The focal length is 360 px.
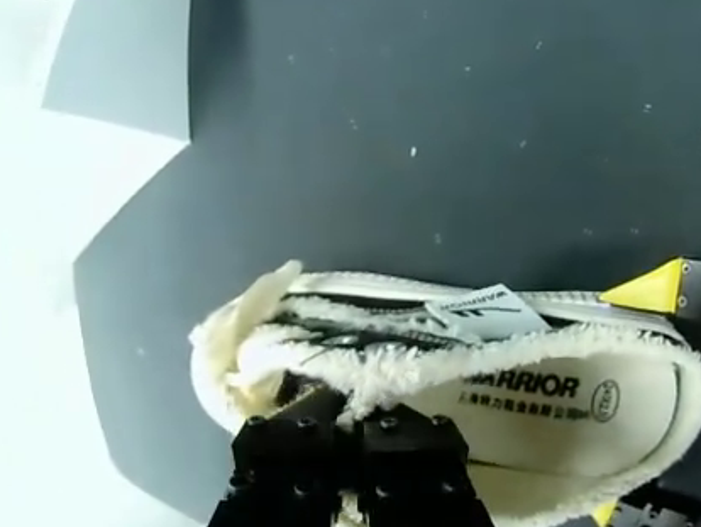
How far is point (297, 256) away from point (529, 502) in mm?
179

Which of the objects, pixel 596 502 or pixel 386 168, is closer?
pixel 596 502

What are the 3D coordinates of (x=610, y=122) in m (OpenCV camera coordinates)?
(0.122, -0.066, 0.126)

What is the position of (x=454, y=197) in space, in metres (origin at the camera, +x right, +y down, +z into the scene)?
(0.051, -0.032, 0.168)

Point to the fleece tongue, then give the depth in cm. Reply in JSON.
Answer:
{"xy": [385, 375], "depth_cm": 8.2}

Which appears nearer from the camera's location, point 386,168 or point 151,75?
point 386,168

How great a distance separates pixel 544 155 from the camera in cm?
14.5

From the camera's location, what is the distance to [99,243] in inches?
15.29

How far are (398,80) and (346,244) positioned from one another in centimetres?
9.9

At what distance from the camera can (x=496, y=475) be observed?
0.408 ft

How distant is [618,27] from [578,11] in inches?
0.96

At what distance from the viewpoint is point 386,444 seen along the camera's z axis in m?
0.083

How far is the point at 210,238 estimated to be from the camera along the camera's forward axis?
259 mm

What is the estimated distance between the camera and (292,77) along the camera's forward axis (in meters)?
0.220

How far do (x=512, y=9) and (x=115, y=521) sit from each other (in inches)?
67.16

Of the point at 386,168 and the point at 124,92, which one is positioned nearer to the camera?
the point at 386,168

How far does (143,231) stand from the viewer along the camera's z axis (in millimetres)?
319

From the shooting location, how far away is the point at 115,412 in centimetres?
38.9
